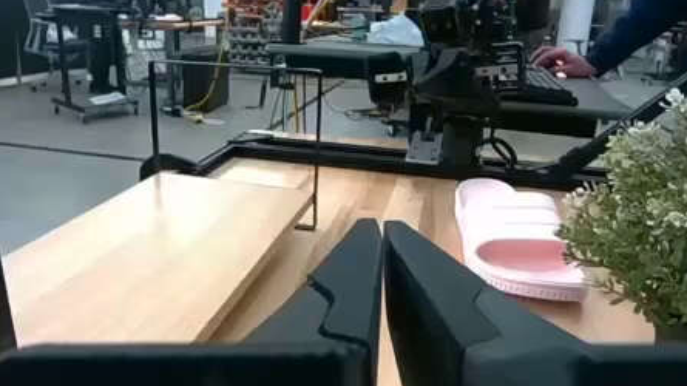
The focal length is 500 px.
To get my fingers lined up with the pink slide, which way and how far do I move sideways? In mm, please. 156 mm to the right
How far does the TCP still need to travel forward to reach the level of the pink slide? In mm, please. 338 mm
